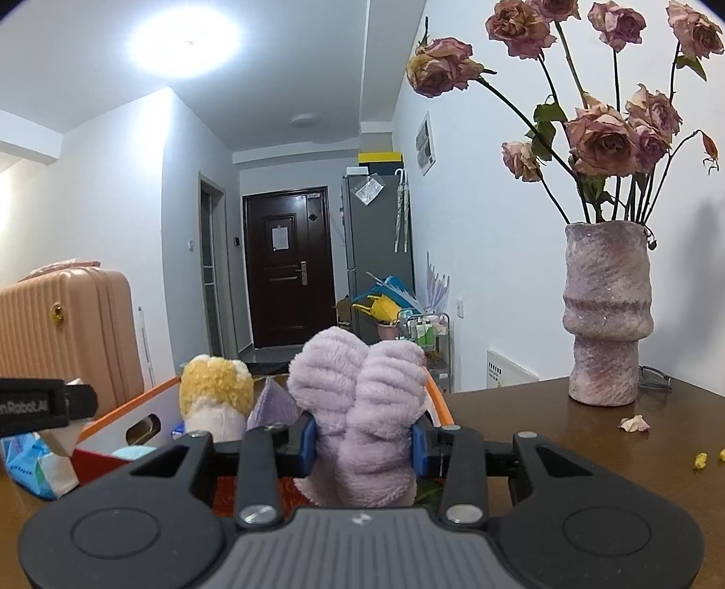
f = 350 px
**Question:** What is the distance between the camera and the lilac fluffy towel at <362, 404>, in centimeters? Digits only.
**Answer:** 11.9

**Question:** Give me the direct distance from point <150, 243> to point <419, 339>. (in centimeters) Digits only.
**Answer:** 215.0

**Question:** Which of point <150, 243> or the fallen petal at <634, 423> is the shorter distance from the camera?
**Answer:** fallen petal at <634, 423>

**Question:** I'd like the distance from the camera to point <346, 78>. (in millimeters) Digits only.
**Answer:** 2768

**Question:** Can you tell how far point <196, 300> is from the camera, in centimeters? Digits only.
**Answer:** 304.6

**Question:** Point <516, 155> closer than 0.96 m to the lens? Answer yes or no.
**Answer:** Yes.

